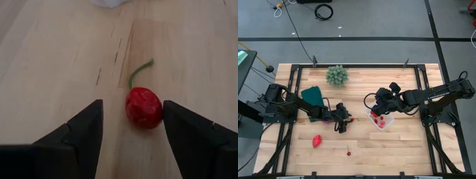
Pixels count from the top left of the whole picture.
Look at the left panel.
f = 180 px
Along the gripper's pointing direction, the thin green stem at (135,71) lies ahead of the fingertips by 4cm.
